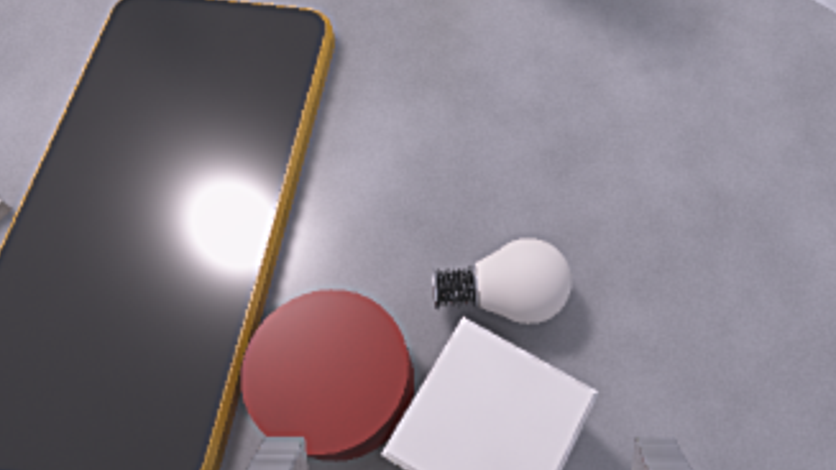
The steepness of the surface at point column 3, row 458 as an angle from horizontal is 0°.
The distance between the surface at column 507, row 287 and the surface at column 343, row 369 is 4.6 centimeters.
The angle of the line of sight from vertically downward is 25°.
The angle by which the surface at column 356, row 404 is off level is 0°.
